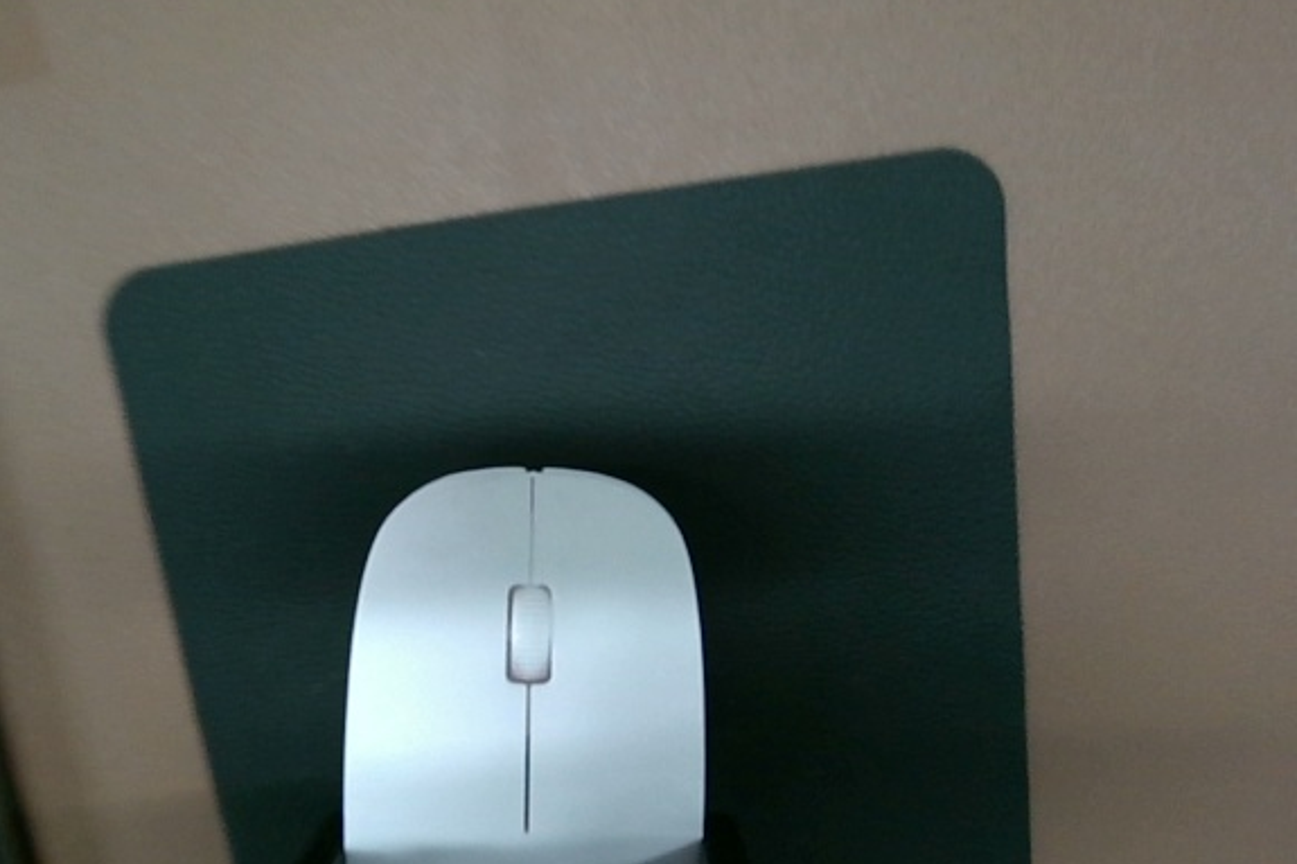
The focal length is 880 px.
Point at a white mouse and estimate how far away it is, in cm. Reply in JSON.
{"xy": [526, 707], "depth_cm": 13.5}
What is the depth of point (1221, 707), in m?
0.170
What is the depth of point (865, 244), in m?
0.154
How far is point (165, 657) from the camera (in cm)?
17.1
